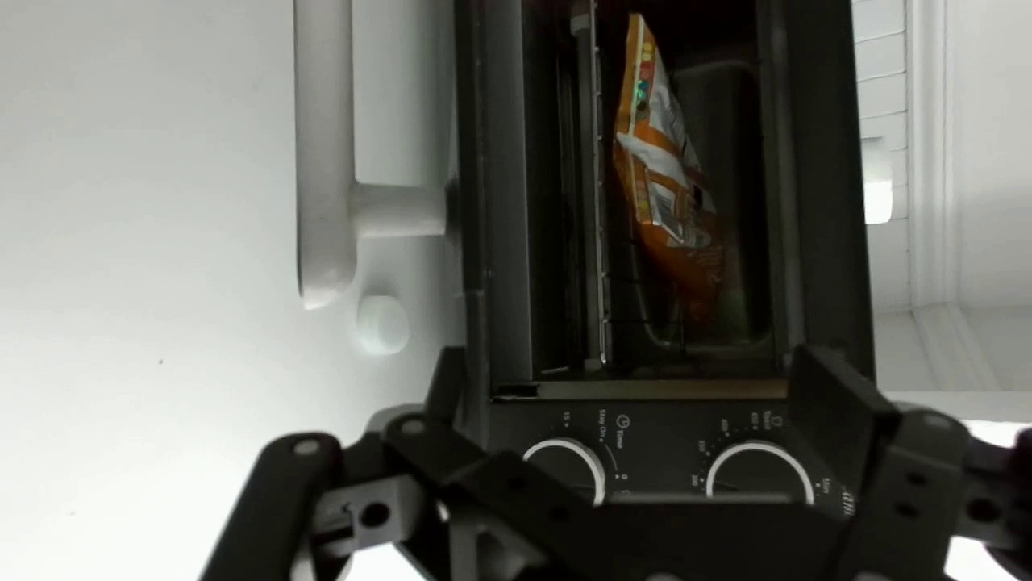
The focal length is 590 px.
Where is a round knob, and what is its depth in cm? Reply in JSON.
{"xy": [568, 461], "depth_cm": 27.5}
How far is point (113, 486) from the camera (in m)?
0.16
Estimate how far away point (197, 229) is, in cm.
19.2
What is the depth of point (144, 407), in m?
0.17
